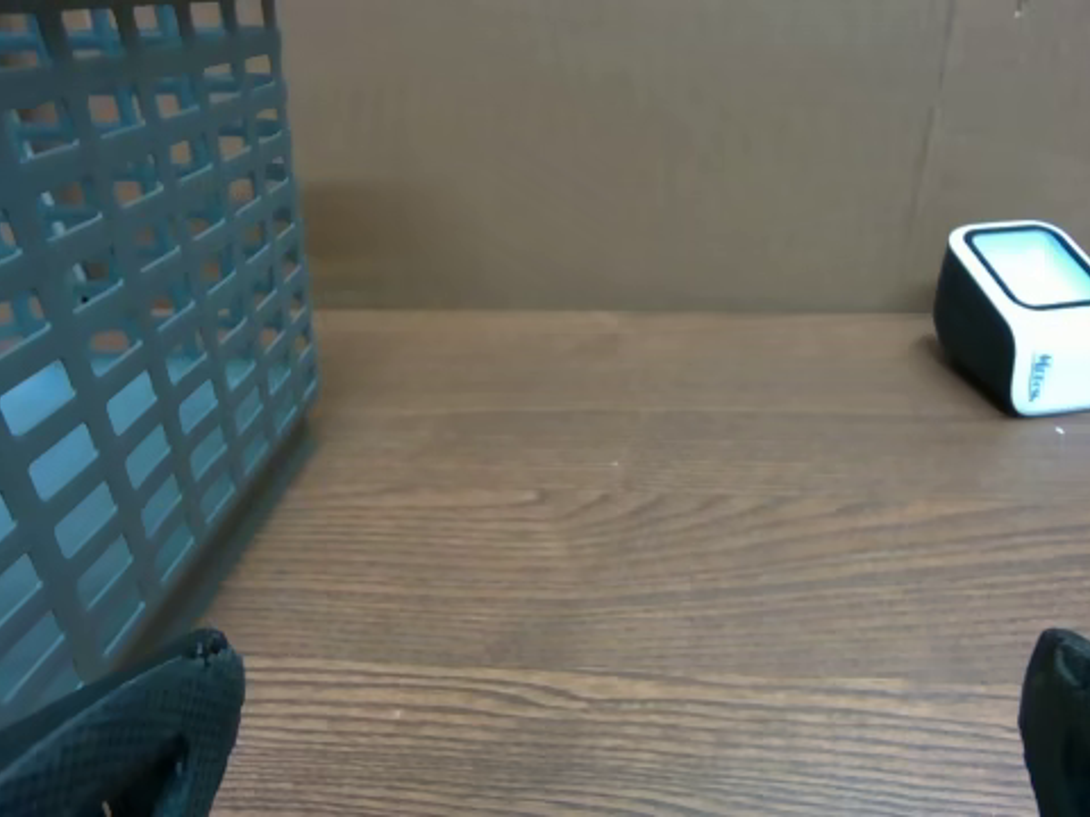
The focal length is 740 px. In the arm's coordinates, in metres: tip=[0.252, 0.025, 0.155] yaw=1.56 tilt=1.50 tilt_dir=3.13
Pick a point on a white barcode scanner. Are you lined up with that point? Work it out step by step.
White barcode scanner: pixel (1038, 325)
Going straight down, the gripper lands: below the picture
Gap right in the picture ≈ 0.252 m
Gap up in the picture ≈ 0.339 m
Picture right, in the arm's axes = (cos(yaw), sin(yaw)) = (cos(1.56), sin(1.56)) = (0.011, 1.000)
Picture up, in the arm's axes = (-sin(yaw), cos(yaw)) = (-1.000, 0.011)
Move = gap right * picture right + gap up * picture up = 0.252 * (0.011, 1.000) + 0.339 * (-1.000, 0.011) = (-0.336, 0.256) m
Target = tip + move = (0.252, 0.025) + (-0.336, 0.256) = (-0.084, 0.281) m
Length of the move = sqrt((-0.336)^2 + 0.256^2) = 0.422 m
Lined up (within 0.02 m)? 0.422 >= 0.02, so no
